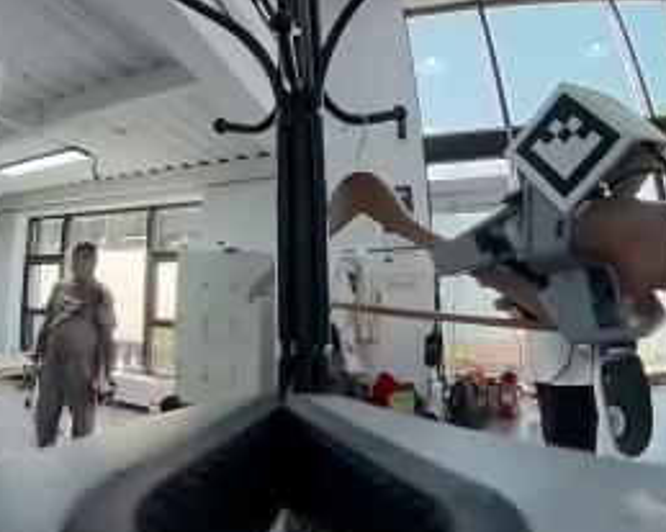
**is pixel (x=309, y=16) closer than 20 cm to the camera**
no

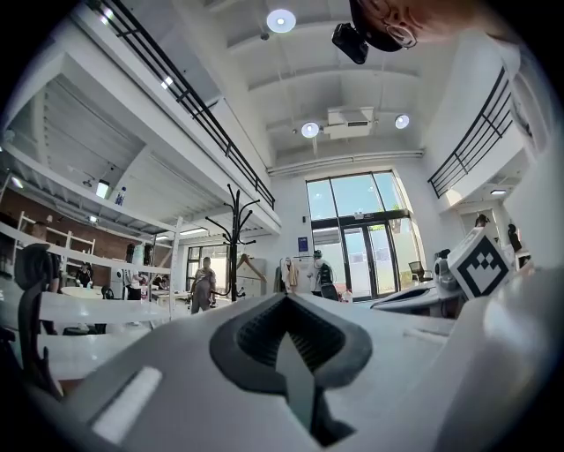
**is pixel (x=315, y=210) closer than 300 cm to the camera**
no

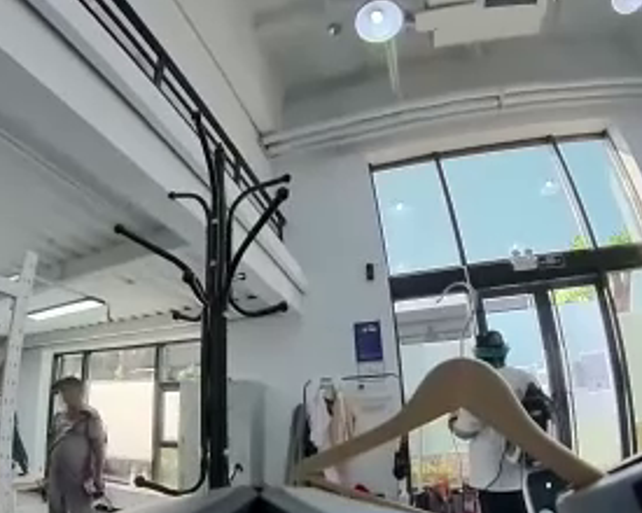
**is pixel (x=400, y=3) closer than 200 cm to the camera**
no

